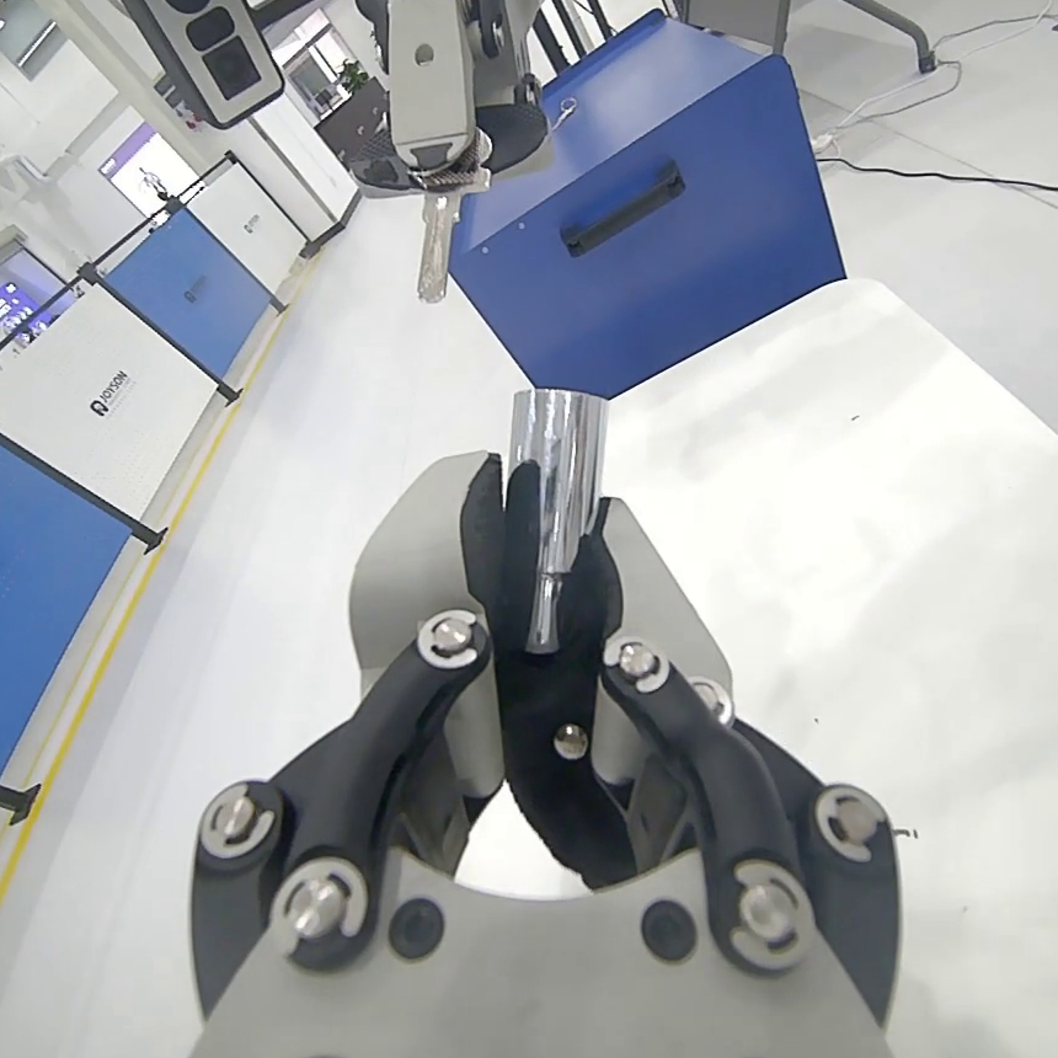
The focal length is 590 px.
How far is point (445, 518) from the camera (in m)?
0.103
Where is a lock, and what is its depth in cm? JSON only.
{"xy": [556, 495], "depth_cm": 10.9}
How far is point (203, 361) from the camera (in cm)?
418.4
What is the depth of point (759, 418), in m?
0.567
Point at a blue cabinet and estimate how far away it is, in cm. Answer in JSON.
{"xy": [660, 202], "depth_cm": 62.1}
